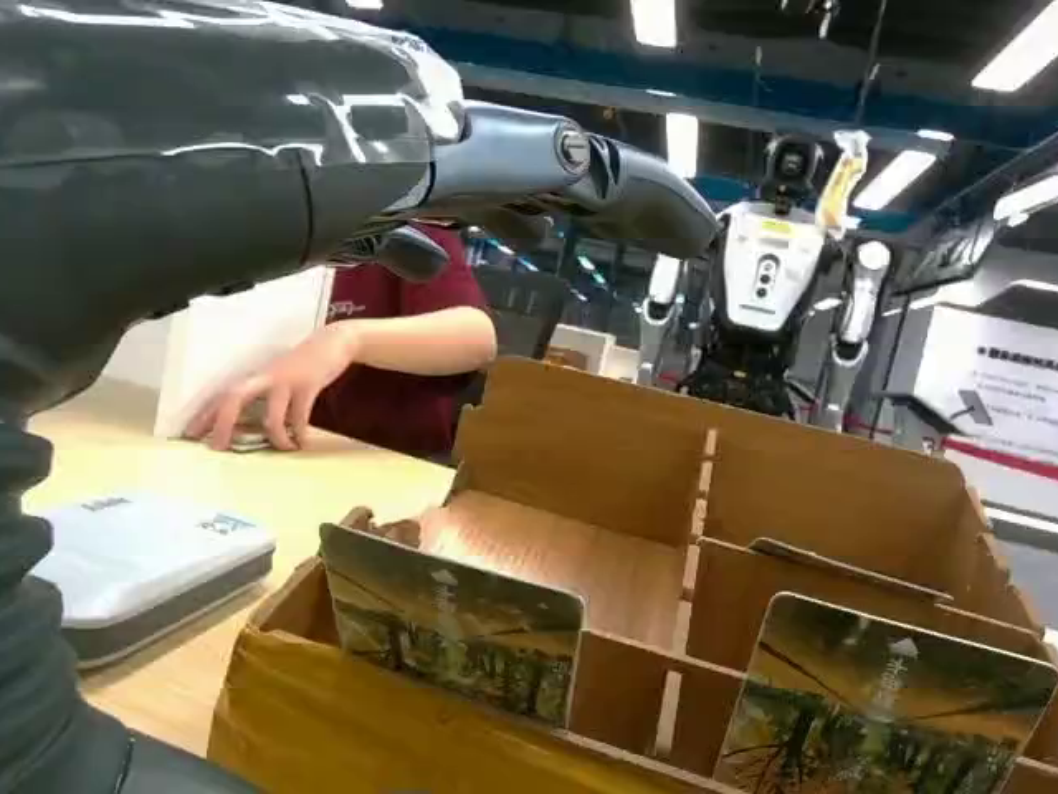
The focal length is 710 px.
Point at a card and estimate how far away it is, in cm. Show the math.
Pixel: (886, 707)
Edge pixels: (744, 685), (1013, 758)
Apparent size = √((1013 - 744)² + (758 - 685)²) = 279 px
True size ≈ 5.3 cm
Depth = focal length · true size / apparent size = 710 · 5.3 / 279 = 13.5 cm
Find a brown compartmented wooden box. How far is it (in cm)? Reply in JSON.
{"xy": [624, 480], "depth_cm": 28.9}
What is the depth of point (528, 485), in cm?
29.7
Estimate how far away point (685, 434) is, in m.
0.28
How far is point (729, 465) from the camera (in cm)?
28.0
